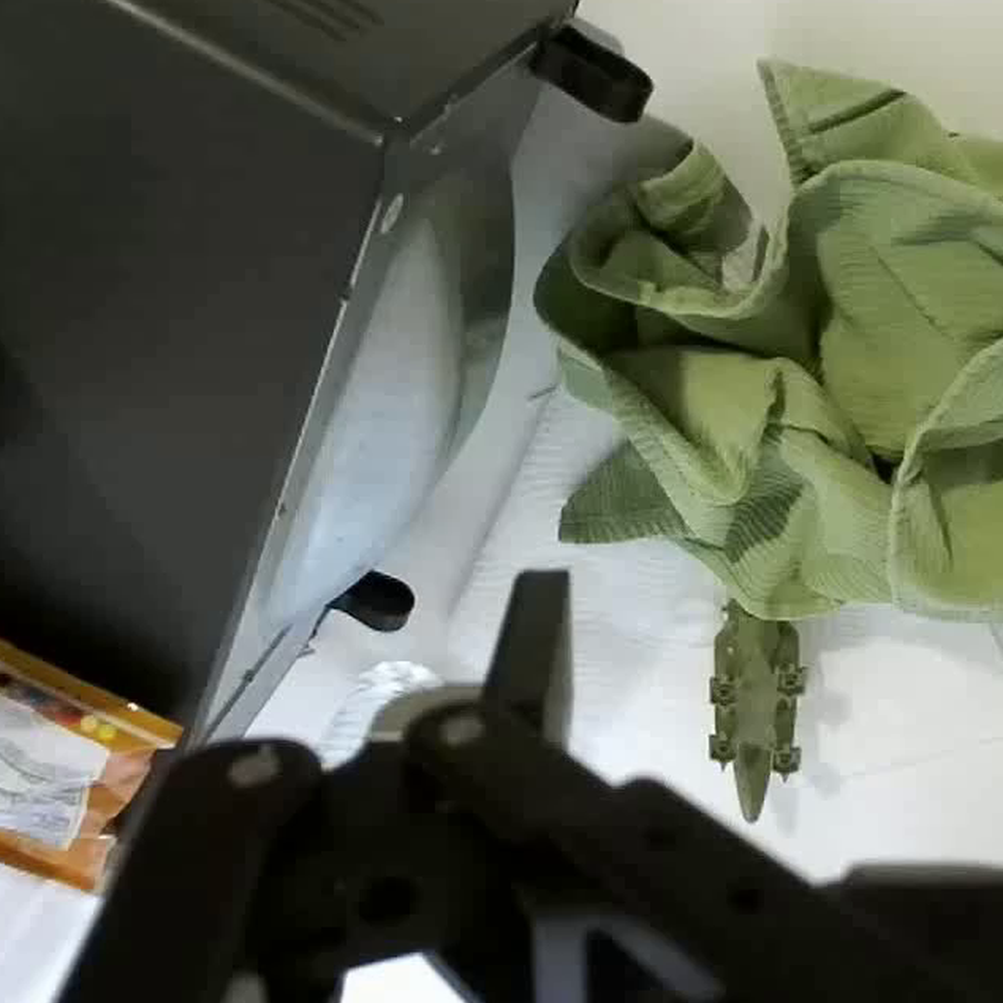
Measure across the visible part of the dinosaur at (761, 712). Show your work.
True size ≈ 4.4 cm
Edge pixels: (714, 710), (796, 715)
Apparent size = √((796 − 714)² + (715 − 710)²) = 82 px
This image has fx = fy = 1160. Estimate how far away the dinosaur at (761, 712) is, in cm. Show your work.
Distance from the camera = focal length × true size ÷ apparent size = 1160 × 4.4 ÷ 82 = 62.2 cm
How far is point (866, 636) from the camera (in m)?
0.61
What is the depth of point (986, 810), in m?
0.66
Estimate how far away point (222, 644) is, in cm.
40.7
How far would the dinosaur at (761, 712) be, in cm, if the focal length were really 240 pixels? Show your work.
Distance from the camera = focal length × true size ÷ apparent size = 240 × 4.4 ÷ 82 = 12.9 cm
